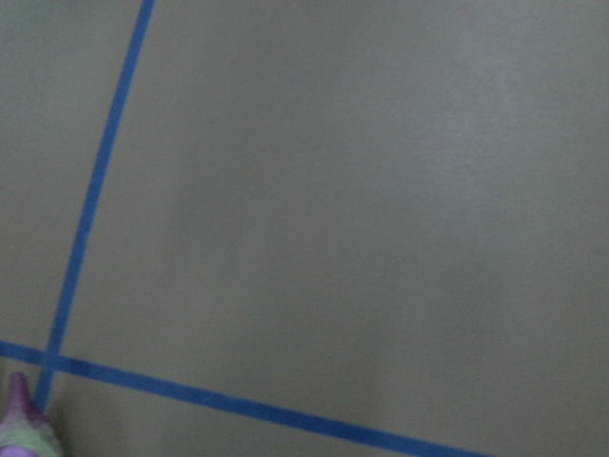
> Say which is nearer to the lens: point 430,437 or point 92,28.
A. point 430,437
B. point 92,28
A
